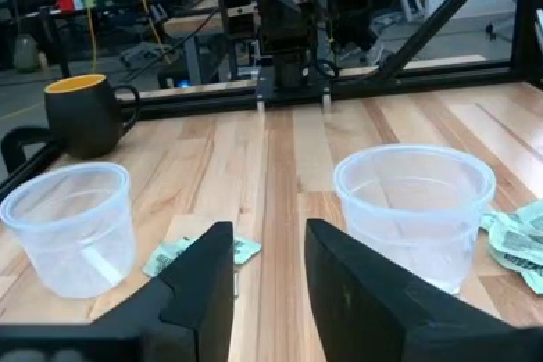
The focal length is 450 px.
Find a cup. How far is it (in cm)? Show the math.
Pixel: (413, 214)
Endpoints: (332, 181), (478, 230)
Size in the image = sqrt((478 - 332)^2 + (230 - 181)^2) = 154 px
True size ≈ 9.7 cm
Depth = focal length * true size / size in the image = 450 * 9.7 / 154 = 28.3 cm
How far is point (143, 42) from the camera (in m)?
4.421
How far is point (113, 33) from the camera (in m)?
4.506
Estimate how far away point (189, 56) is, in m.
1.982
